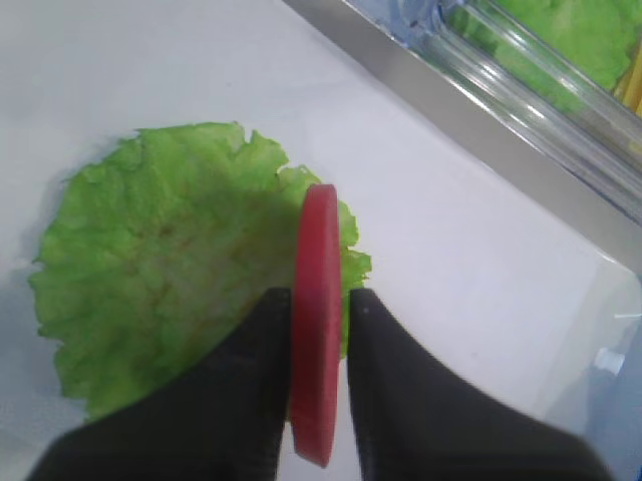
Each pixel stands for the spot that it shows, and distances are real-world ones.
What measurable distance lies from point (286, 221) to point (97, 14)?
0.361ft

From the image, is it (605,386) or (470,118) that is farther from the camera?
(605,386)

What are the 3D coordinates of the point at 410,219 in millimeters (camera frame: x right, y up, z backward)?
(40, 3, -227)

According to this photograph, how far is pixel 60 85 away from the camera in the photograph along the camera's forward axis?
188 mm

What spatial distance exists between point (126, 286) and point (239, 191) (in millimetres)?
52

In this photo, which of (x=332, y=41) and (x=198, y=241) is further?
(x=332, y=41)

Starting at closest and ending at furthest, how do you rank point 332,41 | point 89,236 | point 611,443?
point 89,236, point 332,41, point 611,443

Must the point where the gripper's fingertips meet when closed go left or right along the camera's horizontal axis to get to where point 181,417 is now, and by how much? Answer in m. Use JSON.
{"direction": "left", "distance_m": 0.018}

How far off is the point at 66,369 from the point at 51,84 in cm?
10.5

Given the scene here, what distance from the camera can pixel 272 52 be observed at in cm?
21.3

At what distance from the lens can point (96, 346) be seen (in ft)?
0.555

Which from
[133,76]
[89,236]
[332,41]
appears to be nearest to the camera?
[89,236]

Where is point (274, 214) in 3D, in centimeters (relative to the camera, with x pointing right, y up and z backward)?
(-1.9, 0.4, -18.8)

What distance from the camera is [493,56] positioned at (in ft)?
0.640

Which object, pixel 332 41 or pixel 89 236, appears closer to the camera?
pixel 89 236

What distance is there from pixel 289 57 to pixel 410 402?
0.586 feet

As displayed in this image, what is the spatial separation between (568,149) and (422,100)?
0.068 meters

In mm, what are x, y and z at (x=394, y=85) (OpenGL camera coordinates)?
(33, 64, -225)

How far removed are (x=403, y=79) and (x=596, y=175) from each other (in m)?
0.097

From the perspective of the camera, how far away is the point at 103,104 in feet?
0.629

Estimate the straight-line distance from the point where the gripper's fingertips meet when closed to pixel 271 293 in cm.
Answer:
1.7

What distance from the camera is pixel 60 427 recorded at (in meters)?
0.180

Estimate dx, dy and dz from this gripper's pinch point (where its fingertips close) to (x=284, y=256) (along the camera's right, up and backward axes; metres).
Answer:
(-0.015, 0.013, -0.066)

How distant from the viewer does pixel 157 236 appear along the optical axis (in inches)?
6.93

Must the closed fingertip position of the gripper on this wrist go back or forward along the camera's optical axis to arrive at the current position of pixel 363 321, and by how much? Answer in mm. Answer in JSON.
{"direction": "back", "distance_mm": 24}

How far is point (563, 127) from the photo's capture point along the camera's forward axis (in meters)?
0.208

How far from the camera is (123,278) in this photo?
0.565 feet
